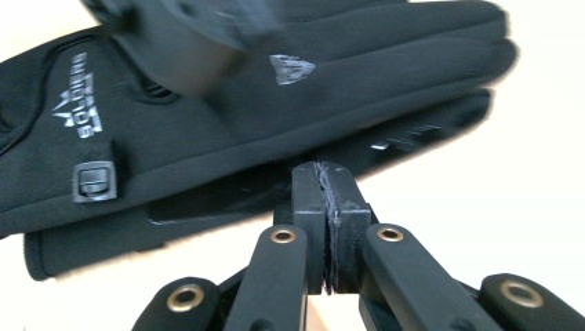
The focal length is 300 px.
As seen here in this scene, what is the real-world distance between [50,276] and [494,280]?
15.2 cm

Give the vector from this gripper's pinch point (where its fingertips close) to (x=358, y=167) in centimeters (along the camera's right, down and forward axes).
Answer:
(1.7, -0.6, 0.5)

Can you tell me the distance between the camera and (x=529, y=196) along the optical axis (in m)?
0.123

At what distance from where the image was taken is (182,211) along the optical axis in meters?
0.115

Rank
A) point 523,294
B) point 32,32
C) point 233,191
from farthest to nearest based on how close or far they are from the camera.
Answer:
point 32,32 > point 233,191 > point 523,294

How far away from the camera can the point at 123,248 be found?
0.400 feet

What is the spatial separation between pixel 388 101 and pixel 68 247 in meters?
0.142

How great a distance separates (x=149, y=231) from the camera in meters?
0.123

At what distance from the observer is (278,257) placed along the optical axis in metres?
0.060

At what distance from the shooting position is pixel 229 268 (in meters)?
0.100

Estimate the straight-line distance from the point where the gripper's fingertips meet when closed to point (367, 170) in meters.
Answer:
0.022

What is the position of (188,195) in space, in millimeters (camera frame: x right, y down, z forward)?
(-38, 11, 111)

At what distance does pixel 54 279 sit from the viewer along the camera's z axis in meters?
0.121

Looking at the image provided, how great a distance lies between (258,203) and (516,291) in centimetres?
7.7

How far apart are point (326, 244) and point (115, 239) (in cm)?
9.5

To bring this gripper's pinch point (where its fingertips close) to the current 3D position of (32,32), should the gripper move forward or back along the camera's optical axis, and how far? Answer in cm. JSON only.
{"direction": "forward", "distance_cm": 7.5}

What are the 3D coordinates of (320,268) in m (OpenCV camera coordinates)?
(0.007, 0.026, 0.075)

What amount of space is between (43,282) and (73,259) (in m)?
0.014

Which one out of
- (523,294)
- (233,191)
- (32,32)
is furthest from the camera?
(32,32)

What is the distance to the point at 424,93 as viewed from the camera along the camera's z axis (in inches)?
4.66

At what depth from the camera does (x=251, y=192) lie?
4.35 inches

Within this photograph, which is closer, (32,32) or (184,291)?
(184,291)

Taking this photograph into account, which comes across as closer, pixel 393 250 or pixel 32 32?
pixel 393 250

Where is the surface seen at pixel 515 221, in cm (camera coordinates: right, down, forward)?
(8.9, 2.2, 11.9)

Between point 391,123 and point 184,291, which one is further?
point 391,123

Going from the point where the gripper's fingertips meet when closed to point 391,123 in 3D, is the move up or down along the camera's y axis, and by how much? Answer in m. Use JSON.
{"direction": "up", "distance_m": 0.024}

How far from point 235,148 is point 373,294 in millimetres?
63
